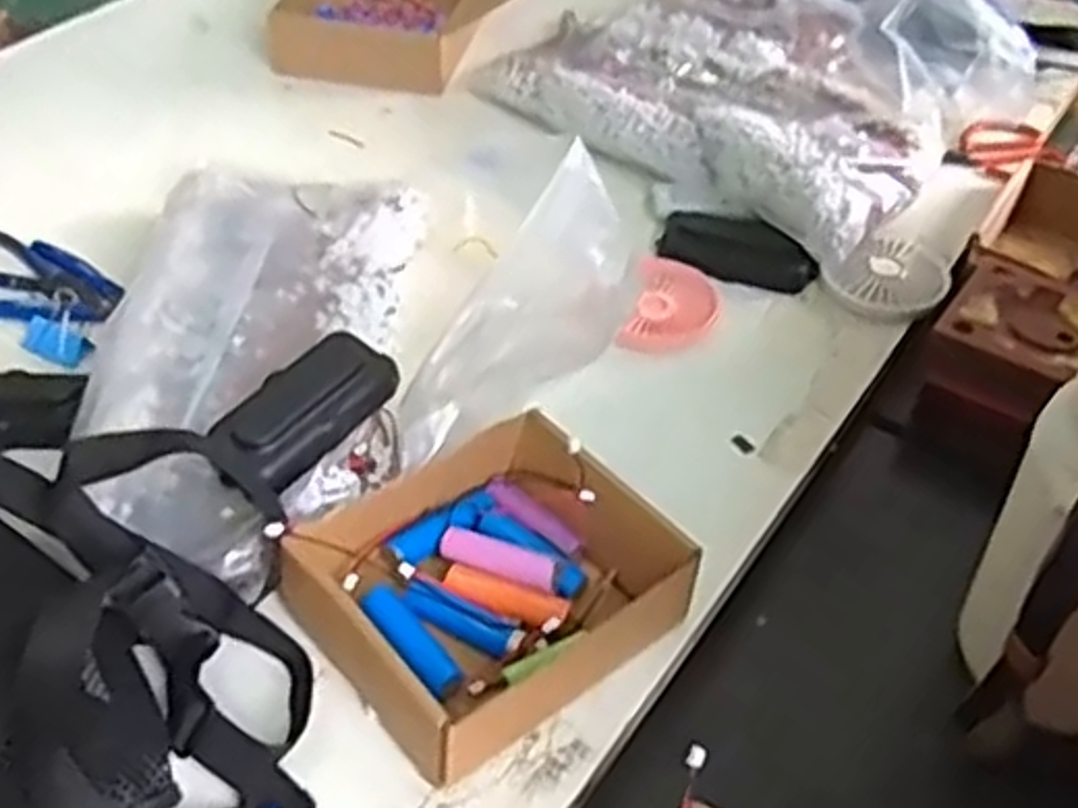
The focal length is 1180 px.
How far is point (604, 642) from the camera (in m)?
0.559
